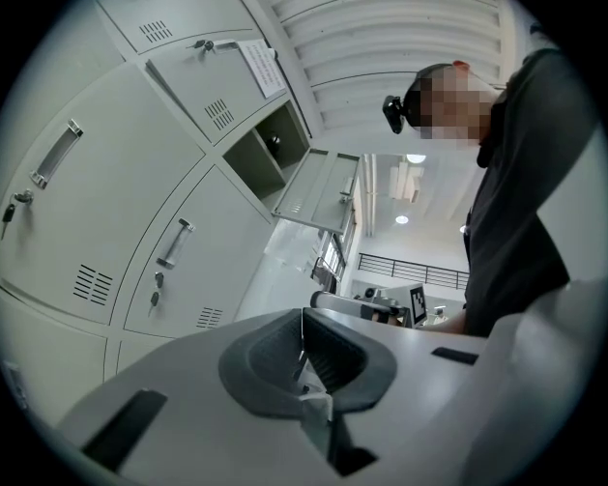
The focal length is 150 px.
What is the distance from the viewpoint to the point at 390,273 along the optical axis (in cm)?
589.1

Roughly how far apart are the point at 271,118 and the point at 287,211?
46.5 cm

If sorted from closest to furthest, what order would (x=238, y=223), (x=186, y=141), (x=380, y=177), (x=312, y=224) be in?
(x=186, y=141)
(x=238, y=223)
(x=312, y=224)
(x=380, y=177)

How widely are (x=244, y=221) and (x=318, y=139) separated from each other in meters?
1.439

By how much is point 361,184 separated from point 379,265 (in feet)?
12.693

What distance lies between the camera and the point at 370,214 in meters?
5.577

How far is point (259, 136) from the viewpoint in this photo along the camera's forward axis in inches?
17.17

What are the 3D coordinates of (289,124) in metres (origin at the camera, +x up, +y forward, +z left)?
(0.536, 0.547, 0.064)

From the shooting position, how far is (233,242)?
382 mm

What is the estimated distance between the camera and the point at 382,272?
6.052 meters

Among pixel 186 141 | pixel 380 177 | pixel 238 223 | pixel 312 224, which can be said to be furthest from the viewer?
pixel 380 177

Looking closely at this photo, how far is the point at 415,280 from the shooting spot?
5.315m

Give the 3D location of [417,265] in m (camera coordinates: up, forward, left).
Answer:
(-0.977, 5.436, -4.939)

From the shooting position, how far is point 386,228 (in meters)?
6.374

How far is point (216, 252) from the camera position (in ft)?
1.115

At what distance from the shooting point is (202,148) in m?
0.250

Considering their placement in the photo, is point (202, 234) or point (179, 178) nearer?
point (179, 178)

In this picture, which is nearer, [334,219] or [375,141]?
[334,219]

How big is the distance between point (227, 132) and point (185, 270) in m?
0.350

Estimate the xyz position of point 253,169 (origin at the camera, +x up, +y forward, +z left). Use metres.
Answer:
(0.330, 0.592, 0.224)

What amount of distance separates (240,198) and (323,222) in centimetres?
27.0

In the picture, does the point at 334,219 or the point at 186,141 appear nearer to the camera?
the point at 186,141

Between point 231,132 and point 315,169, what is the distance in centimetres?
37.4
